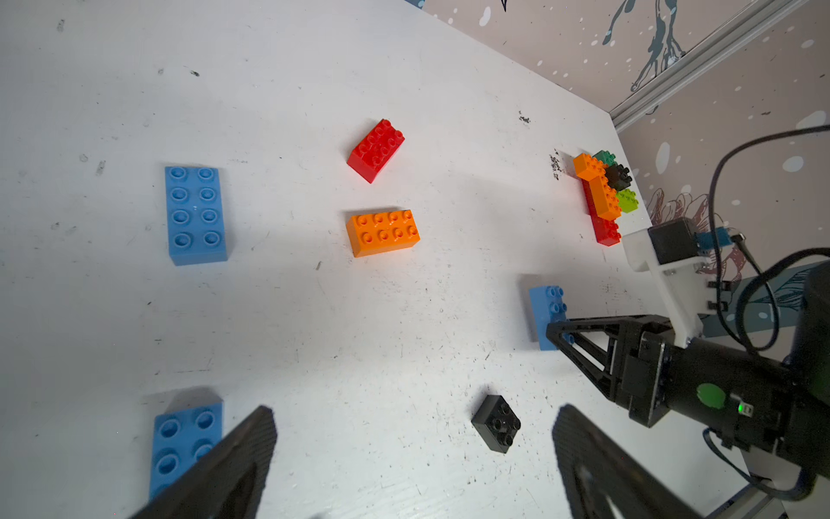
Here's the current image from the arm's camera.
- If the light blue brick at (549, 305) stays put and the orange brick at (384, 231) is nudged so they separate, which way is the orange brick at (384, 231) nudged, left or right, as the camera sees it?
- left
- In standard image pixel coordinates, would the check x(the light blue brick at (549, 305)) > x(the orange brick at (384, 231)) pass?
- yes
